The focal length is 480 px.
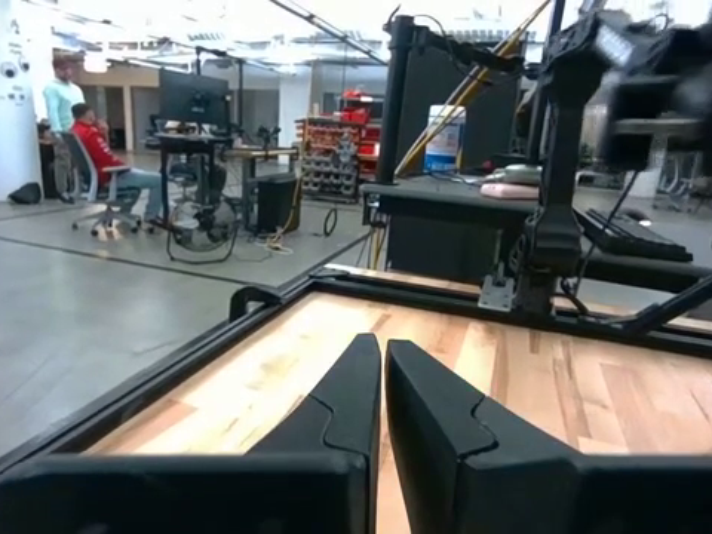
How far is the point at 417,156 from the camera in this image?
4.056ft

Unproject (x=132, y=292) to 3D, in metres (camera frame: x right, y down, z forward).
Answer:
(-1.308, 0.152, 2.755)

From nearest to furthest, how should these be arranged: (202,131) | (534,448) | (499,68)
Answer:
1. (534,448)
2. (499,68)
3. (202,131)

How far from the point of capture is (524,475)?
0.044 meters

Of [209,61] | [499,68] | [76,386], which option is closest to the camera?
[499,68]

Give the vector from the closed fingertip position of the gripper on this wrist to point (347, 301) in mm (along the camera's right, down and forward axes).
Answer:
(-20, 36, 661)

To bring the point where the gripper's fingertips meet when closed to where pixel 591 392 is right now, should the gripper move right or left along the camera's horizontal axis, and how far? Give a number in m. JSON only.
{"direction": "right", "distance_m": 0.260}

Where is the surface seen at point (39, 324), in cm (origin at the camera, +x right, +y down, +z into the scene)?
(-157.6, 28.4, 231.2)

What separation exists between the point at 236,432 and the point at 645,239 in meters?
0.842

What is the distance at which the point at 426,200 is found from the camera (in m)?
1.026

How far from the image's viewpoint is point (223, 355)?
1.899ft

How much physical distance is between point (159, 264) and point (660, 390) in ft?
10.402

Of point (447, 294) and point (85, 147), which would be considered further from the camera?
point (85, 147)

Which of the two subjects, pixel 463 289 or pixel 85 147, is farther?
pixel 85 147

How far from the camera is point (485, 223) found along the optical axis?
0.976 meters

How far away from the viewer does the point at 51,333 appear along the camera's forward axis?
88.06 inches

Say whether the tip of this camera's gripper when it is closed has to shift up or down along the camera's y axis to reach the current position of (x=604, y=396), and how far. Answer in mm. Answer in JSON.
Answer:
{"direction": "down", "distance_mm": 125}

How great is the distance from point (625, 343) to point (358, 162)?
3905 millimetres

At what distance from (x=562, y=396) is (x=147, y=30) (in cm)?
542.7

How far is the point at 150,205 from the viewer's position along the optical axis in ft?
12.133

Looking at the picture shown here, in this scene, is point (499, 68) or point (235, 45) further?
point (235, 45)

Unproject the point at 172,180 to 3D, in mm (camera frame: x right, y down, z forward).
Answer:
(-1379, -651, 3559)

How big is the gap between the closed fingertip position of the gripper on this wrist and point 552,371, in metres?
0.546

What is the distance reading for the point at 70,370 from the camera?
76.40 inches

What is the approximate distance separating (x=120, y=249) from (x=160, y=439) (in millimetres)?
3476

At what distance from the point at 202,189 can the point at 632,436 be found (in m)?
3.455

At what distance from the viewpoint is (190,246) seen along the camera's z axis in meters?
3.568
